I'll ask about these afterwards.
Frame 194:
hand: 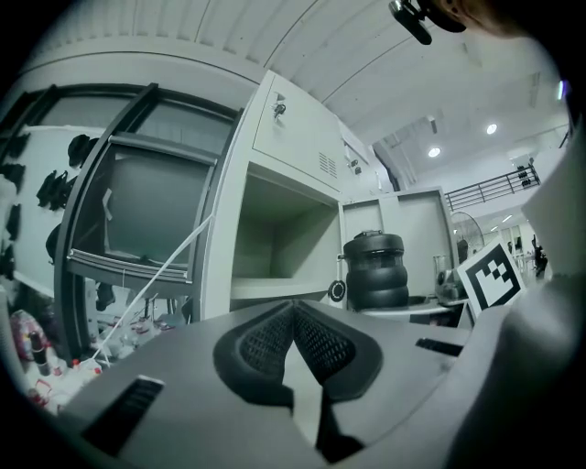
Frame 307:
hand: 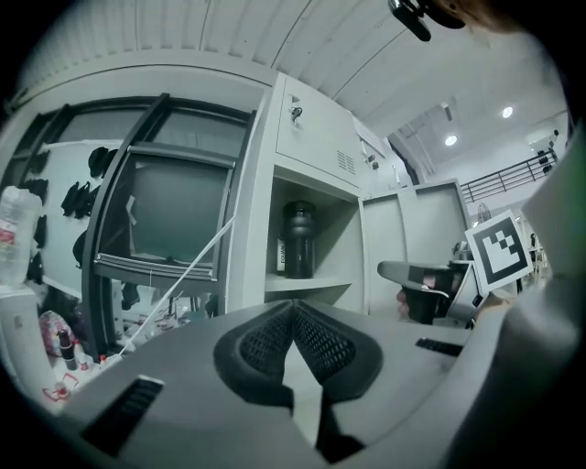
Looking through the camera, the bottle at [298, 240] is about 319 mm away.
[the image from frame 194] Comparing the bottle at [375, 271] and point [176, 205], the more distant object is point [176, 205].
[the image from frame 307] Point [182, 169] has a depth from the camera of 832 mm.
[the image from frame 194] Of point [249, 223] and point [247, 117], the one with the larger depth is point [249, 223].
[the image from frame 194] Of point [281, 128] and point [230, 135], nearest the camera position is point [281, 128].
